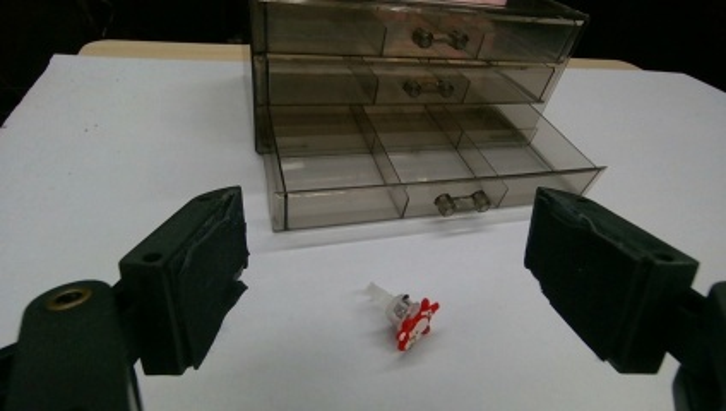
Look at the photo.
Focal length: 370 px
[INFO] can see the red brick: No
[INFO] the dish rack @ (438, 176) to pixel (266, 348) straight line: Dish rack not visible
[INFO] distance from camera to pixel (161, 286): 6.6 cm
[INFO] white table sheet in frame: Yes
